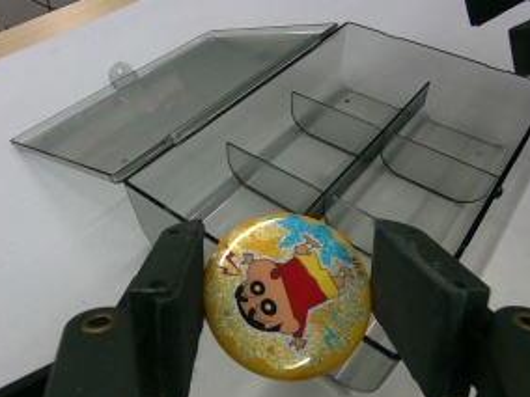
Input: A list sorted from nearest to farthest from the camera puts the round yellow glitter badge before the lid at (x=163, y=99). Is that order correct or wrong?
Output: correct
Input: If you rotated this photo by 180 degrees, would the lid be the higher of the two, compared with the round yellow glitter badge?
Output: no
Input: If you crop this photo a little at a time from the bottom edge, which of the lid or the round yellow glitter badge gets cut off first?
Output: the round yellow glitter badge
Input: After spinning the image half a turn, is the lid on the left-hand side?
Output: no
Input: To slide the lid toward the round yellow glitter badge, which way should I push it, right or left, from the camera's view?
Output: right
Input: If they were matching objects, which would take up more pixels in this wrist-camera shot, the round yellow glitter badge or the lid?
Output: the round yellow glitter badge
